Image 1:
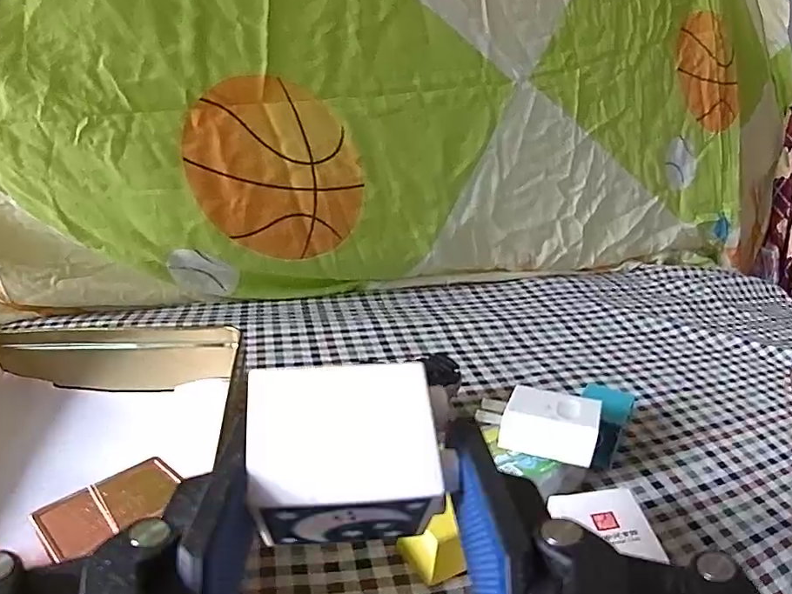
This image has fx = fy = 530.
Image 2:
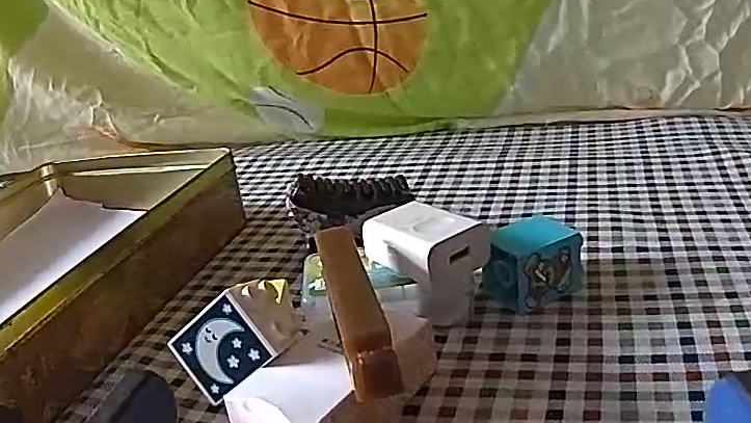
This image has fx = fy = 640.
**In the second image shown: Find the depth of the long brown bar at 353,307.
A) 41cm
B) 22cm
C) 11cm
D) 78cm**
B)

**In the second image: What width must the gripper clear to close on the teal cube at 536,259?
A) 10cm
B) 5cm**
B)

